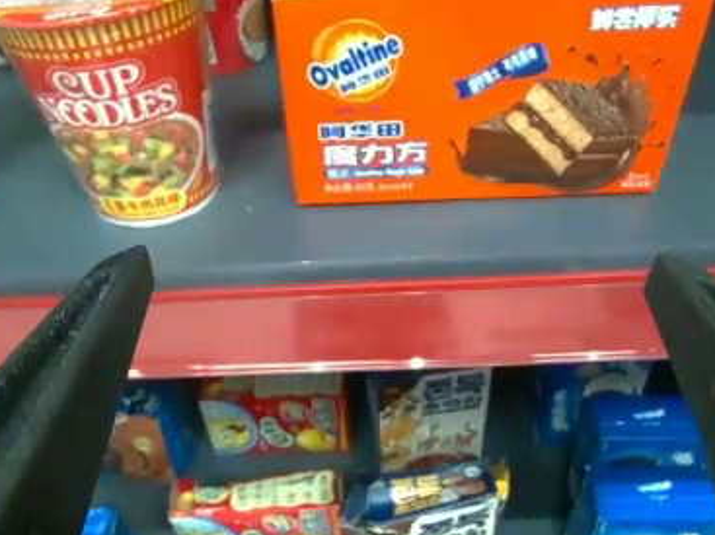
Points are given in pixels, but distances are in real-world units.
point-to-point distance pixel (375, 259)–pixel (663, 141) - 6 in
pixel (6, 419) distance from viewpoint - 3 in
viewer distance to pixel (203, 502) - 22 in
